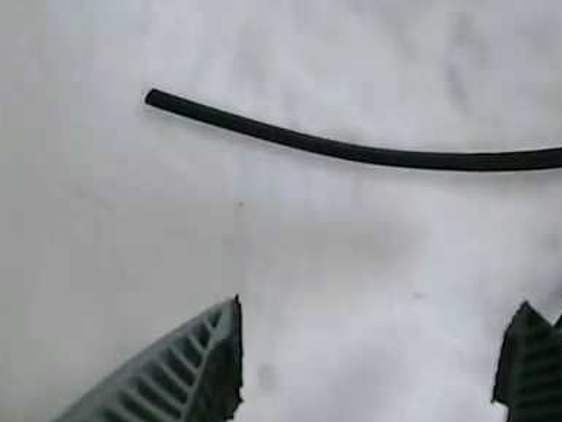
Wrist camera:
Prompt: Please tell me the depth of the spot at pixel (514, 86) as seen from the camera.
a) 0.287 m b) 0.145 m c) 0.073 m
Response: b)

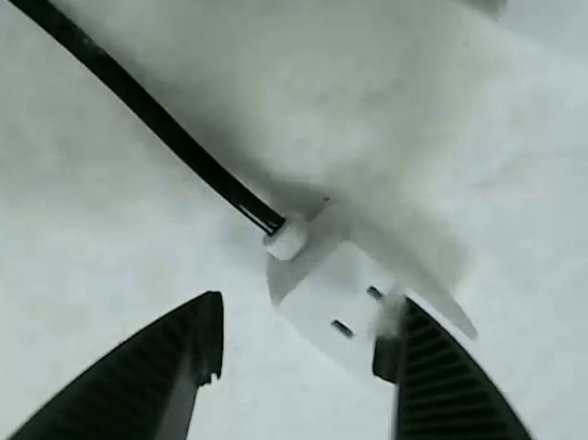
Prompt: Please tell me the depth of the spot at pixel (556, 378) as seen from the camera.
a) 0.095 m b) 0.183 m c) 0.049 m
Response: b)

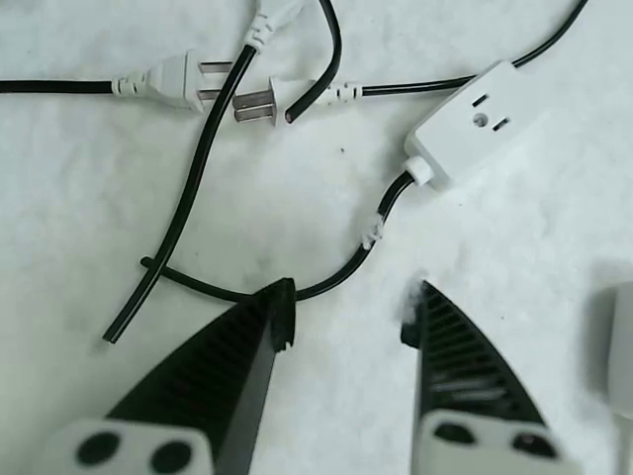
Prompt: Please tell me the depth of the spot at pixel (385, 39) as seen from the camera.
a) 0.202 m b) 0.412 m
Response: a)

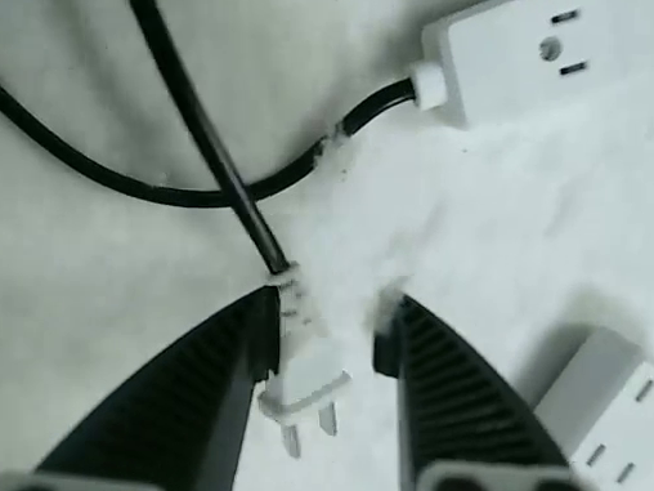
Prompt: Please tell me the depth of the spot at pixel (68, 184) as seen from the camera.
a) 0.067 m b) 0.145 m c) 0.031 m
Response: b)

